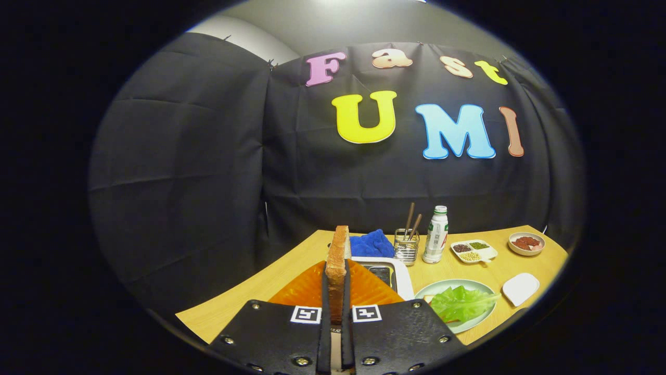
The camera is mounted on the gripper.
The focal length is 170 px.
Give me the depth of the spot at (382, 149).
66.3 centimetres.
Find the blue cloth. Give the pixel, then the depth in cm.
(370, 244), 48.8 centimetres
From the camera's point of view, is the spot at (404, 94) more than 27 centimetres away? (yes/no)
Yes.
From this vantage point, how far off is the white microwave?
White microwave not found.
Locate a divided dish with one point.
(473, 251)
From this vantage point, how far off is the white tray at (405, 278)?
17.7 centimetres.
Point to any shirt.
Shirt not found.
